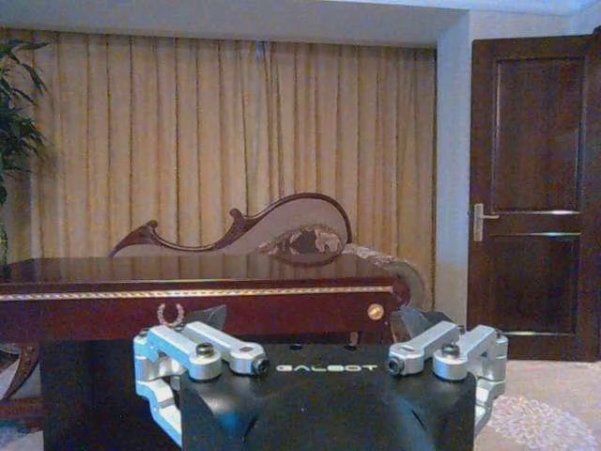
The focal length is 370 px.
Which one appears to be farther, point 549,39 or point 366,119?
point 366,119

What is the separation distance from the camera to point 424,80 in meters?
3.192

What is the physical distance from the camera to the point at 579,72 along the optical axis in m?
2.192

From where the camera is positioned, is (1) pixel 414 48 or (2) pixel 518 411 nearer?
(2) pixel 518 411

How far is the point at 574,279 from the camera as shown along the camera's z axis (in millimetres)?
2262

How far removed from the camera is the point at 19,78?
2778 millimetres

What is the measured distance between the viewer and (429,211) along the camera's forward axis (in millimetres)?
3251

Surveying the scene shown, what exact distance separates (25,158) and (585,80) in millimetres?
3914

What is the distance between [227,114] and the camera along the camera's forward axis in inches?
117.72

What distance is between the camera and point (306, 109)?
10.131ft

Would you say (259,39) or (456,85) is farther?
(259,39)

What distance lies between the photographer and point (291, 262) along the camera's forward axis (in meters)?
1.217

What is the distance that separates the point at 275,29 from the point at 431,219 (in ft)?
6.619

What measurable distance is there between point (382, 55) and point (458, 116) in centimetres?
104.9

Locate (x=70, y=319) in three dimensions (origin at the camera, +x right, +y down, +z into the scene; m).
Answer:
(-0.566, 0.230, 0.915)

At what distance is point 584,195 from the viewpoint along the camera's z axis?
2.221 m

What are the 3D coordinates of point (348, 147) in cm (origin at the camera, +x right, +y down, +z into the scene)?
(44.9, -69.7, 314.5)

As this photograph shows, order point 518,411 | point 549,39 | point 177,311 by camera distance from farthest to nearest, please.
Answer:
point 549,39 > point 518,411 > point 177,311

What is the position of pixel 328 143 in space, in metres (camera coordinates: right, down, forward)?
(0.271, -0.724, 3.125)

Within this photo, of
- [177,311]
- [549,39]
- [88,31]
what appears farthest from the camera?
[88,31]

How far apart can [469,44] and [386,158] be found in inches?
42.08

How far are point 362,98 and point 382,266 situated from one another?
189.9 centimetres

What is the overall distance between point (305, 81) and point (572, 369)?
9.027 feet
